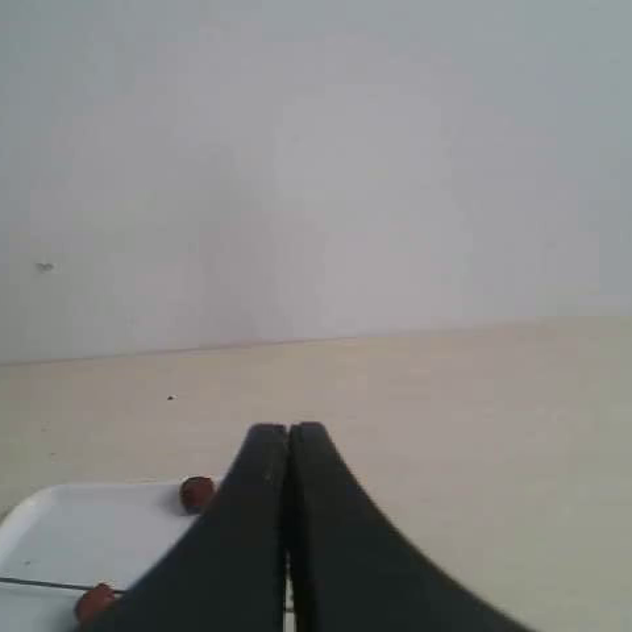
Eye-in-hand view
To line the tool tip up with the white tray near (74, 533), do you move up or down in the image? Answer in a sentence.
Move down in the image.
Work out how far left or right the white tray near (74, 533) is from the claw. Give it in cm. Tell me briefly.
14.5 centimeters to the left, roughly.
Is the gripper going to be short of the white tray near (74, 533) even after moving 20 centimeters in the direction it points?
Yes
